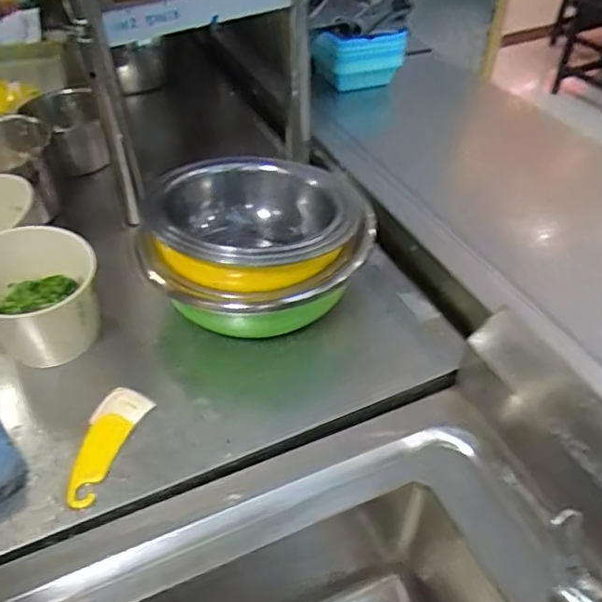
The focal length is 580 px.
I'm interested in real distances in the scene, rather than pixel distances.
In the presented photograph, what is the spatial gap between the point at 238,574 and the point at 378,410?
0.699 feet

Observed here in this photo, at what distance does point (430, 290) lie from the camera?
0.741m

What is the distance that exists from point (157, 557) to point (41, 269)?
0.347 meters

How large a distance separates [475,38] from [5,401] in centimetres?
115.4

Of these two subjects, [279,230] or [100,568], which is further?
[279,230]

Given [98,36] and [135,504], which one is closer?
[135,504]

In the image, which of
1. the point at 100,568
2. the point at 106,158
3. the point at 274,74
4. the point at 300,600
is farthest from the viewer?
the point at 274,74

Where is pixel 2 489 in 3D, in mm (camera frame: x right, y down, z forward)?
(-278, 175, 531)

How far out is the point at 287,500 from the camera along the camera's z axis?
0.555m

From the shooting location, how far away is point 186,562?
50.9 cm

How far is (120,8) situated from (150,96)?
0.514 meters

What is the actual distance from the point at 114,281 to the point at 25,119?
12.97 inches

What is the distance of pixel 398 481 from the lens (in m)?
0.576

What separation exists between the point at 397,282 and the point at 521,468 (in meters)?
0.272

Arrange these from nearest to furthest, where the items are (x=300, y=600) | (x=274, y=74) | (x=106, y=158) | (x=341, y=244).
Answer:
(x=341, y=244), (x=300, y=600), (x=106, y=158), (x=274, y=74)

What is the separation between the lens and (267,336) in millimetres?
662

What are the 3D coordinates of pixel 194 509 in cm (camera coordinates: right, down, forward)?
(-9.9, 19.4, 54.1)

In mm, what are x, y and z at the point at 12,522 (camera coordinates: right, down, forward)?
(-261, 200, 517)

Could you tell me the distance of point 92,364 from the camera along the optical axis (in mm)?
653

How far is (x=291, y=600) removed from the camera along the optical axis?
68.7 centimetres

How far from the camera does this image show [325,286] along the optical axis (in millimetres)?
598

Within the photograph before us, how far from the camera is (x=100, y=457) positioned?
0.561 metres

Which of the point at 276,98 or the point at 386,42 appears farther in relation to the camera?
the point at 276,98
